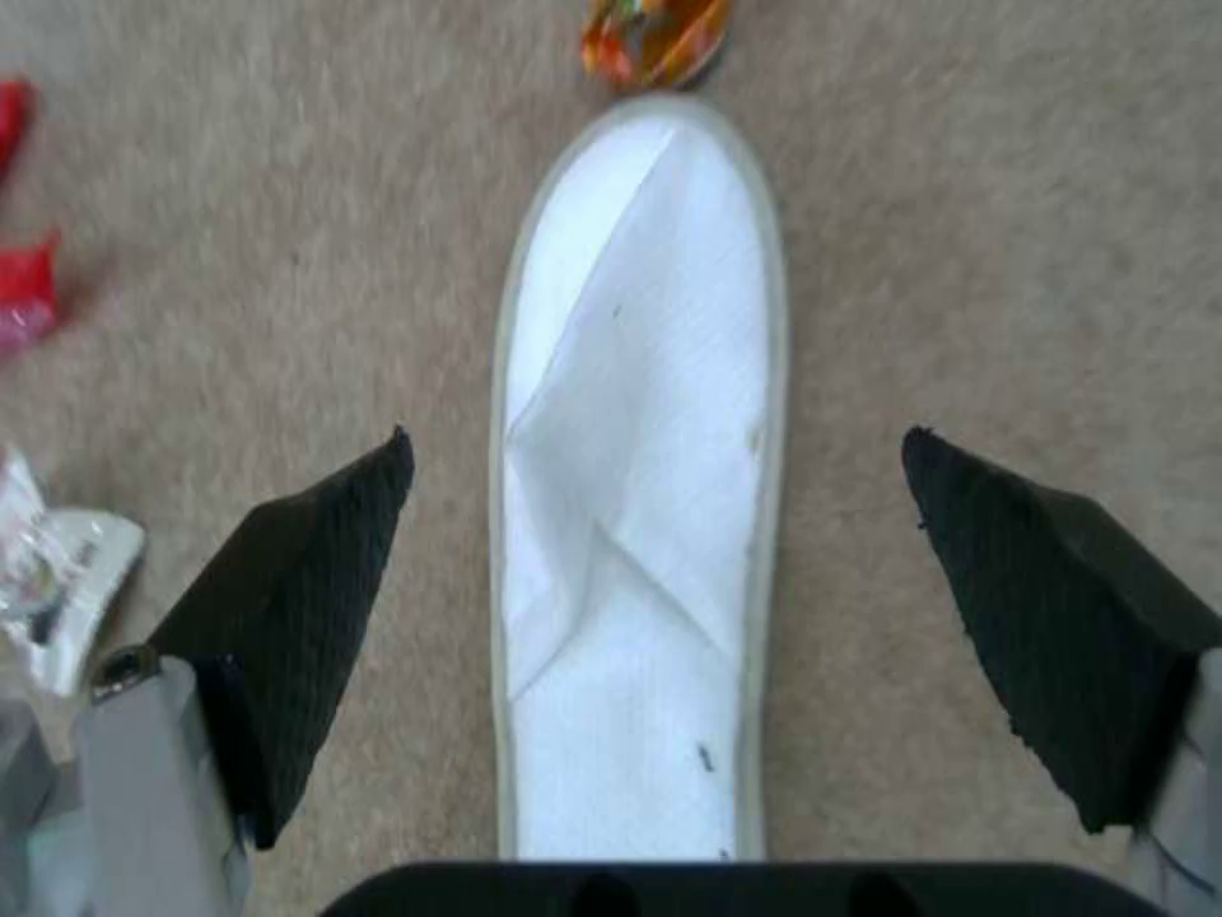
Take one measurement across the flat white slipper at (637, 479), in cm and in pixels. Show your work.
Physical size ~ 9.6 cm
Edge pixels: (489, 473), (780, 486)
Size in the image = sqrt((780 - 489)**2 + (486 - 473)**2) = 291 px
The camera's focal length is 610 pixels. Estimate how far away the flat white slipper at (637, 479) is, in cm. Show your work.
Depth = focal length * physical size / size in the image = 610 * 9.6 / 291 = 20.1 cm
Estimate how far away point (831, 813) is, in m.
0.184
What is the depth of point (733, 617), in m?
0.184
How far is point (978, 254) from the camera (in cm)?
21.4
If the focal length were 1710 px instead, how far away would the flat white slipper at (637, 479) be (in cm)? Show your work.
Depth = focal length * physical size / size in the image = 1710 * 9.6 / 291 = 56.4 cm
